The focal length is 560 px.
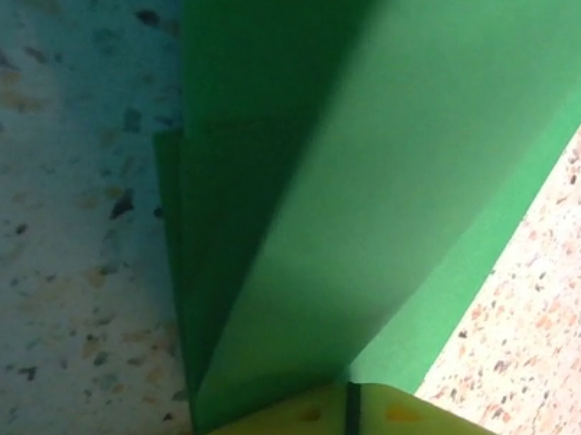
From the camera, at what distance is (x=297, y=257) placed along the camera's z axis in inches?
3.00

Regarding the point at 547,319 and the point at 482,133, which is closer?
the point at 482,133

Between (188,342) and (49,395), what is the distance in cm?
1.6

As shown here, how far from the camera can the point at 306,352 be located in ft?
0.275

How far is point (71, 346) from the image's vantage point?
0.064 meters

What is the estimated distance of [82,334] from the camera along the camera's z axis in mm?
64

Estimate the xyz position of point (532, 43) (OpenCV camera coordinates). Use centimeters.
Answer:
(4.1, -3.0, 9.2)

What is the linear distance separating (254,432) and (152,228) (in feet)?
0.099

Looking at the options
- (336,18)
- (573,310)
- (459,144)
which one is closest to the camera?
(336,18)

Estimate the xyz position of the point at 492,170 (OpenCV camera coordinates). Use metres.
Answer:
(0.036, -0.008, 0.096)

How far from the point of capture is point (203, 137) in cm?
6.4

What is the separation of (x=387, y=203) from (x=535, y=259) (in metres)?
0.051

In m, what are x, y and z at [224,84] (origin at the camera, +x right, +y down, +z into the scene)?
(-0.007, -0.015, 0.063)

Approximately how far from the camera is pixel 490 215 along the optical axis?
10.1 cm

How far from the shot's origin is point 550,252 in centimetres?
11.9

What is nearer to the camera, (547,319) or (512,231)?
(512,231)

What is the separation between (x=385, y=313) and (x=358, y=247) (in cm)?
1.6

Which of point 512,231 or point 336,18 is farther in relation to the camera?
point 512,231

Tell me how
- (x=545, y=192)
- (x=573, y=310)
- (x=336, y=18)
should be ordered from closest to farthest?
(x=336, y=18), (x=545, y=192), (x=573, y=310)

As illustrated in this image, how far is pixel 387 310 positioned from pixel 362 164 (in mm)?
28

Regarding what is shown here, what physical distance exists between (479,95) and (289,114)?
0.121ft

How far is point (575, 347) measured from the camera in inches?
5.67

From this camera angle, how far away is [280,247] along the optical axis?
0.074m
